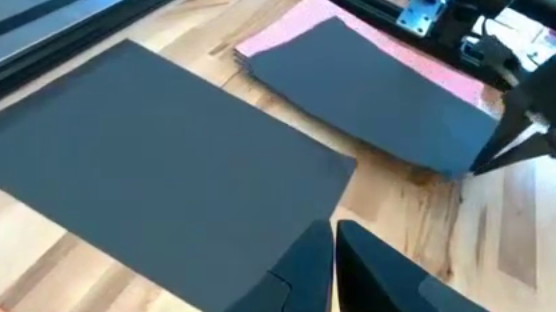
The dark sheet near x=379, y=91 appears at a camera distance of five hundred sixty-five millimetres.
The distance from the camera to pixel x=351, y=287 comes out to eighty-four millimetres.
Comparing pixel x=332, y=58 with pixel x=319, y=148, the nearer to the camera is pixel x=319, y=148.
The photo places pixel x=407, y=218 at a depth of four hundred thirty-four millimetres.
Pixel x=252, y=279 is at a depth of three hundred forty-six millimetres.
